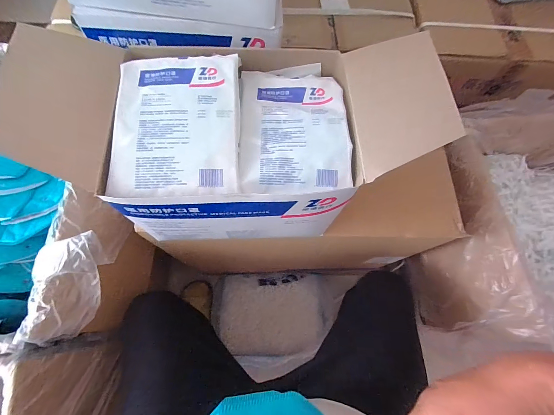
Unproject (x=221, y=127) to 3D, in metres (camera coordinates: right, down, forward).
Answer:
(-0.059, -0.086, 0.287)

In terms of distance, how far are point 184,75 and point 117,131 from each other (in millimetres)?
97

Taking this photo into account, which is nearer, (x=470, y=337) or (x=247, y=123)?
(x=247, y=123)

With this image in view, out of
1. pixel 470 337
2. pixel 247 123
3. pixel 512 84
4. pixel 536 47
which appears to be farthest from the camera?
pixel 512 84

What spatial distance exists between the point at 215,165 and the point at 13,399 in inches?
15.51

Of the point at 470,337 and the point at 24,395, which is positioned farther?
the point at 470,337

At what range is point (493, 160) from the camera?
0.669 m

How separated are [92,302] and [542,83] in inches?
42.09

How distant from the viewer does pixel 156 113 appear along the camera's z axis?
0.935 feet

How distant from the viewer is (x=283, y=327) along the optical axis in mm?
839

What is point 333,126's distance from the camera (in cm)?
31.0

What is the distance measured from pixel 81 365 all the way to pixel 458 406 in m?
0.497

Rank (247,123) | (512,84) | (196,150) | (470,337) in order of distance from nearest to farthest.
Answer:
(196,150), (247,123), (470,337), (512,84)

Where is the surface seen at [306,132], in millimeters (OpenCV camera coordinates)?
(34, -87, 309)

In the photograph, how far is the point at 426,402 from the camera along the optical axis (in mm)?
223

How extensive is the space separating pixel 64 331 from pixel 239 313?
49.9 cm

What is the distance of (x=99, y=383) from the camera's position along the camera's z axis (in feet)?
1.426

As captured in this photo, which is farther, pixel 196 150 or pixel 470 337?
pixel 470 337

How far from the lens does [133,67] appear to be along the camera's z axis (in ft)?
1.005

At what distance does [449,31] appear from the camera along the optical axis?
2.053 feet

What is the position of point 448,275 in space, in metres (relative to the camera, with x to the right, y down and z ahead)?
(0.358, 0.141, 0.559)

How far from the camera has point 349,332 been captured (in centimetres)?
49.2

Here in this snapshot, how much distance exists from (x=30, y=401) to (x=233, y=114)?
0.452 m
